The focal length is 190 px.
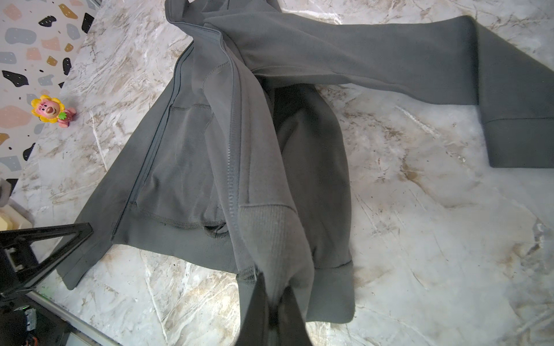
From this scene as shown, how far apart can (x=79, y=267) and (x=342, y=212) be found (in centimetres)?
47.2

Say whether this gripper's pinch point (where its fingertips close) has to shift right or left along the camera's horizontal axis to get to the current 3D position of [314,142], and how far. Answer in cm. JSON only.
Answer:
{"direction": "right", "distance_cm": 6.1}

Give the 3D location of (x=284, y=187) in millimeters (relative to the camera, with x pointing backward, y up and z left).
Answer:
(-103, -8, -6)

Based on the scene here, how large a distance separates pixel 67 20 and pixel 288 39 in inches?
27.79

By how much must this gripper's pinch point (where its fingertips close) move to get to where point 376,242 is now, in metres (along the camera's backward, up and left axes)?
(-0.157, -0.037, -0.136)

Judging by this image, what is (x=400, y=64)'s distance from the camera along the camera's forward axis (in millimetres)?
288

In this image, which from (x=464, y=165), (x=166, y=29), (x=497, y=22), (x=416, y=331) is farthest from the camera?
(x=166, y=29)

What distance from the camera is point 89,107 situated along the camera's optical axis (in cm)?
47.3

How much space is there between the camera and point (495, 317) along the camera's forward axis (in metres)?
0.206

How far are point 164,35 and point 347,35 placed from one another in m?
0.425

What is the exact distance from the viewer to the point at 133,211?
0.355 metres

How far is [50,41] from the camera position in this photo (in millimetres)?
542

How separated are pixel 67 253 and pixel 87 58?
0.533 meters

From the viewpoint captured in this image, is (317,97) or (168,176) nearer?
(317,97)

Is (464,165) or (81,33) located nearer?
(464,165)

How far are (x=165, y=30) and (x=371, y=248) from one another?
2.001ft

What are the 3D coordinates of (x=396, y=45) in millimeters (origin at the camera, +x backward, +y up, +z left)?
(-293, 177, -188)

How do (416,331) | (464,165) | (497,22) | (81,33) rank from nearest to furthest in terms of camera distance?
(416,331) < (464,165) < (497,22) < (81,33)

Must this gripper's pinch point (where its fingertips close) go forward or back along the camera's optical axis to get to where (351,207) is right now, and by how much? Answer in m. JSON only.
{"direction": "forward", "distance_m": 0.165}

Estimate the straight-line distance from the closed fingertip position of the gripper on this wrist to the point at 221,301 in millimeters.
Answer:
238

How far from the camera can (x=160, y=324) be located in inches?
11.66

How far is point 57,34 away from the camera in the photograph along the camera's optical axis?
55.2 cm

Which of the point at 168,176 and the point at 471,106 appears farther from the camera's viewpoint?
the point at 168,176

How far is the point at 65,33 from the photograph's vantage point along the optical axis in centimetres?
56.6

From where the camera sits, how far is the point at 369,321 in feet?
0.764

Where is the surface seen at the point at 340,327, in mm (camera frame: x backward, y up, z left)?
(-238, -181, -84)

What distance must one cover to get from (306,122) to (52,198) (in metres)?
0.570
